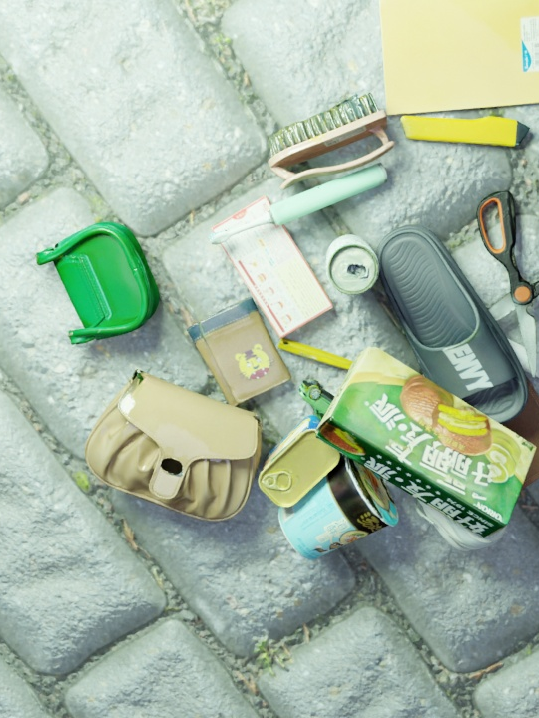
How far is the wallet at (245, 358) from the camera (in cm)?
111.8
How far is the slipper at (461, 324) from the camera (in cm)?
107.8
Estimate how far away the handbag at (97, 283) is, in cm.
107.6
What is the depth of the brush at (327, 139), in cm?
105.7
